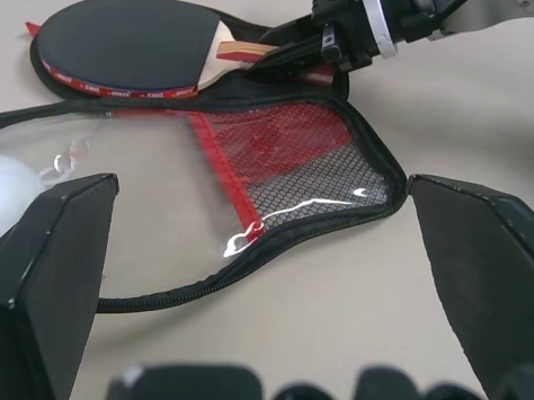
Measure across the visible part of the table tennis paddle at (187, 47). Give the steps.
Real size: about 20.3 cm
Edge pixels: (36, 44), (270, 49)
Apparent size = sqrt((270 - 36)^2 + (49 - 44)^2) = 234 px
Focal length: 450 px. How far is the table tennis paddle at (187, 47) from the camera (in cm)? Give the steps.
Distance = focal length * real size / apparent size = 450 * 20.3 / 234 = 39.0 cm
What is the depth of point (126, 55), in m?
0.390
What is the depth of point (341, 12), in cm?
32.2
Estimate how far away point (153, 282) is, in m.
0.249
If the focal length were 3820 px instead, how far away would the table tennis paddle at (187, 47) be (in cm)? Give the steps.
Distance = focal length * real size / apparent size = 3820 * 20.3 / 234 = 331.4 cm
